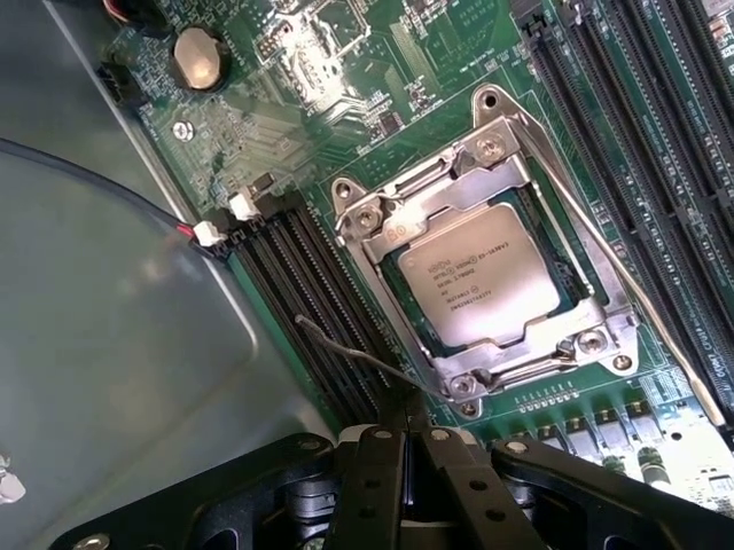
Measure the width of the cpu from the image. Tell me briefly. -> 0.043m or so.
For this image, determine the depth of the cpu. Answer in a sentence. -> I'd say 0.147m.
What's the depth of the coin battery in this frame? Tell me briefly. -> Depth: 0.160m.
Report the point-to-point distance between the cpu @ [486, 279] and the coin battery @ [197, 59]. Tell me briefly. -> Roughly 0.128m.
